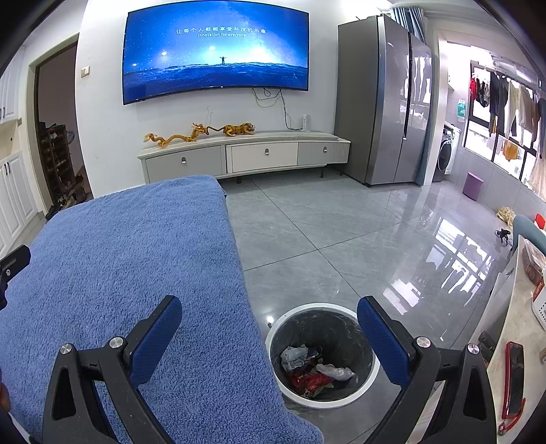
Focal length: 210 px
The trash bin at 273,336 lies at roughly 400 mm from the camera.
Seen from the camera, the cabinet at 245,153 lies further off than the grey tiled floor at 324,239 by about 367 mm.
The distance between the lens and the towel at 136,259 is 279 mm.
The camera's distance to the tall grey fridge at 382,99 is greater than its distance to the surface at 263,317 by 539 mm.
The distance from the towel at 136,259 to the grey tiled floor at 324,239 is 992 mm.
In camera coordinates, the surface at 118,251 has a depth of 291 mm.
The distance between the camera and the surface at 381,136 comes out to 1472 mm.
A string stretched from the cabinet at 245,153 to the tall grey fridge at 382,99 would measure 1247 mm.
